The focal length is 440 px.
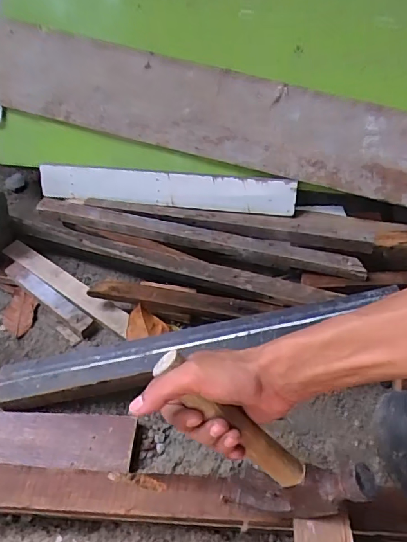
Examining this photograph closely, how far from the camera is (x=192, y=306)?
0.672 meters

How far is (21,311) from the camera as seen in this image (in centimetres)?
73.7

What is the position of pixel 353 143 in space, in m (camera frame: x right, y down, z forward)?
(0.280, -0.238, 0.816)

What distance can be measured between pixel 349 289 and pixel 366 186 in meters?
0.209

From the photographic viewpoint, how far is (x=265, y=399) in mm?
352

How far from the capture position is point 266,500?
17.31 inches

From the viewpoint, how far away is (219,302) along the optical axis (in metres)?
0.677

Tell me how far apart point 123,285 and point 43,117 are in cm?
40.5

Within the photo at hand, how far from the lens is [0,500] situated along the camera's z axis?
1.578 ft

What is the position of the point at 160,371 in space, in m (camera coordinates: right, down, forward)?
(-0.034, 0.080, 0.360)

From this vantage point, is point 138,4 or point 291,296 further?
point 138,4

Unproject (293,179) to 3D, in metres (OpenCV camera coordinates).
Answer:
(0.169, -0.171, 0.822)

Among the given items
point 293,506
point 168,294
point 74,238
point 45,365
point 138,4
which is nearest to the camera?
point 293,506

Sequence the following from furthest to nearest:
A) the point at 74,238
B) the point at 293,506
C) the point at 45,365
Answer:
the point at 74,238 → the point at 45,365 → the point at 293,506

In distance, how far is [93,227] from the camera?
0.807 m

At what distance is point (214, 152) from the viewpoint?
2.710 ft

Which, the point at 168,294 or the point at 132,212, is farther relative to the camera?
the point at 132,212

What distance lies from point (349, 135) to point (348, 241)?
222mm

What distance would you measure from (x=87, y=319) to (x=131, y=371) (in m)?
0.154

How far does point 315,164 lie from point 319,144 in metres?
0.036

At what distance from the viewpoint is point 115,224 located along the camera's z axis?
786mm

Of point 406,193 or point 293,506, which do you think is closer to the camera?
point 293,506

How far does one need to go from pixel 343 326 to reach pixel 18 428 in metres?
0.459
